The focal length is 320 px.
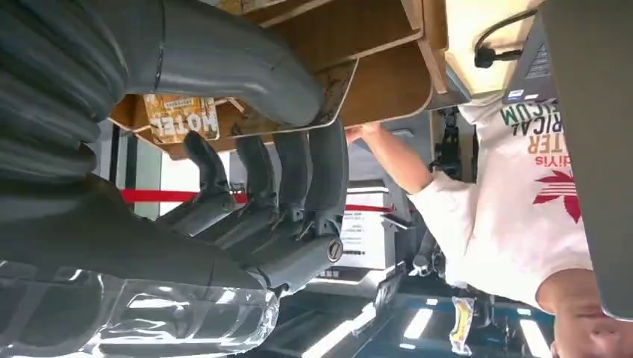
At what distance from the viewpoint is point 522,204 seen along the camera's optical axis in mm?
635

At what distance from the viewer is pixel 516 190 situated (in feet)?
2.124

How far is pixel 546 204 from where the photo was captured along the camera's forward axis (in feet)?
2.017

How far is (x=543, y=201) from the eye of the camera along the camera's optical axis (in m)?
0.619

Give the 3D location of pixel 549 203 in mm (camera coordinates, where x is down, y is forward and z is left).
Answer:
(43, 612, -445)

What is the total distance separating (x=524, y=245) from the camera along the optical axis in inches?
24.37

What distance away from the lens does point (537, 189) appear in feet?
2.058

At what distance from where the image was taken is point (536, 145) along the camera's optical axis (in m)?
0.648

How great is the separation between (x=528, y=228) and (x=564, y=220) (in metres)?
0.061

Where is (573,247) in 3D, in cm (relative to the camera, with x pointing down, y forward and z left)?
(12.0, 58.2, -46.7)

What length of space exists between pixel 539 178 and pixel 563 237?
11.8 centimetres

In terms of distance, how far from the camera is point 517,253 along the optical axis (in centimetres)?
62.4

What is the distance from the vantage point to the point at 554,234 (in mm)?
598

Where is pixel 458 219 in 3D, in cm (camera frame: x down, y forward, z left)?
(8.3, 70.0, -30.7)
